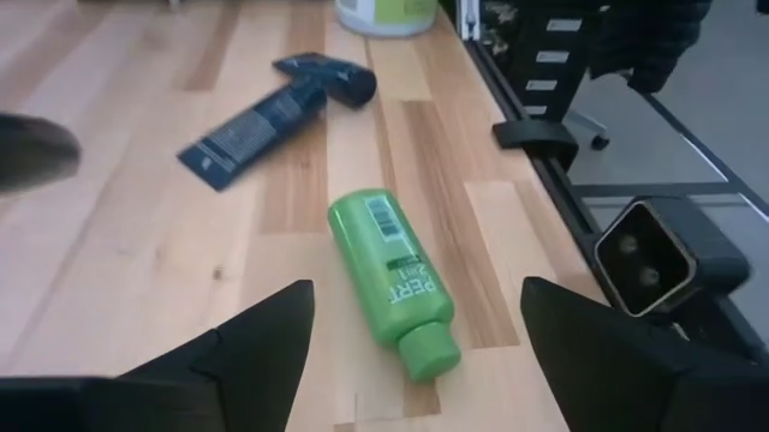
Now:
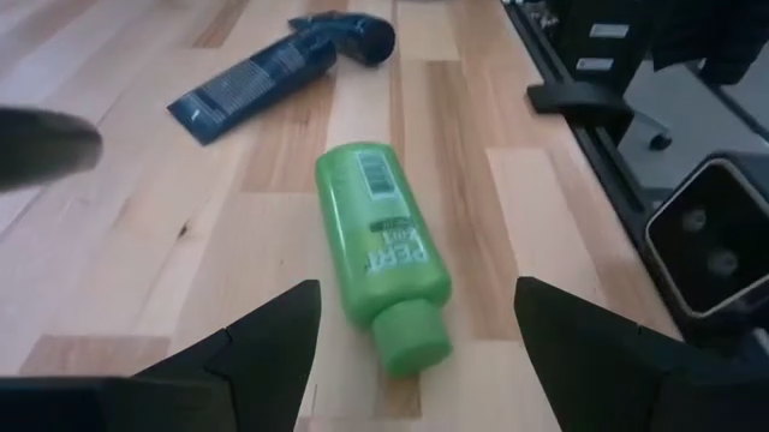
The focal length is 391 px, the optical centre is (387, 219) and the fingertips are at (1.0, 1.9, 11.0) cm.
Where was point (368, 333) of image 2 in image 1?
[395, 353]
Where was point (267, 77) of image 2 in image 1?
[269, 125]
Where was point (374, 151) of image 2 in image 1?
[378, 198]
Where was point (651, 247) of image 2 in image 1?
[600, 265]
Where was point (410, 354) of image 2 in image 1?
[430, 366]
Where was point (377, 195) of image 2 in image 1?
[388, 237]
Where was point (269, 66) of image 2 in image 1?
[270, 115]
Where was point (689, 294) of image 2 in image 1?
[628, 300]
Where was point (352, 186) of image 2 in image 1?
[366, 230]
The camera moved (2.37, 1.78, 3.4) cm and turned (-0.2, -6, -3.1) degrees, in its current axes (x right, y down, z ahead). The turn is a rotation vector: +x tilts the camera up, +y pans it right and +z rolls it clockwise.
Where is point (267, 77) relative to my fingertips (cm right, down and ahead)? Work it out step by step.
In image 1: (269, 125)
Lens distortion: small
With the camera's turn undone = (269, 125) rotated by (0.2, 6, 3.1) degrees = (317, 121)
Disparity in x = 317 - 267 = 50 px
Pixels from centre = 317 - 387 = -70 px
Depth = (focal length * move right - pixels from centre * move ahead) / disparity = (391 * 2.37 - (-70) * 3.4) / 50 = (926.67 - (-238)) / 50 = 1164.67 / 50 = 23.3 cm
Right of the camera = (x - centre x) * depth / focal length = (267 - 387) * 23.3 / 391 = -7.2 cm
Down from the camera = (y - centre y) * depth / focal length = (77 - 219) * 23.3 / 391 = -8.5 cm
Offset = (right, down, depth) - fingertips = (-7.2, -8.5, 23.3) - (1.0, 1.9, 11.0) = (-8.2, -10.4, 12.3) cm
Would the fingertips close on that exact spot? no
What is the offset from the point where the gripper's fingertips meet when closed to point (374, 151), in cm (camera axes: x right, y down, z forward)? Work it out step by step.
In image 1: (378, 198)
Lens distortion: small
With the camera's turn undone = (378, 198) rotated by (0.2, 6, 3.1) degrees = (420, 197)
Disparity in x = 420 - 374 = 46 px
Pixels from centre = 420 - 387 = 33 px
Depth = (focal length * move right - pixels from centre * move ahead) / disparity = (391 * 2.37 - 33 * 3.4) / 46 = (926.67 - 112.2) / 46 = 814.47 / 46 = 17.7 cm
Right of the camera = (x - centre x) * depth / focal length = (374 - 387) * 17.7 / 391 = -0.6 cm
Down from the camera = (y - centre y) * depth / focal length = (151 - 219) * 17.7 / 391 = -3.1 cm
Offset = (right, down, depth) - fingertips = (-0.6, -3.1, 17.7) - (1.0, 1.9, 11.0) = (-1.6, -5.0, 6.7) cm
Would the fingertips close on that exact spot? no
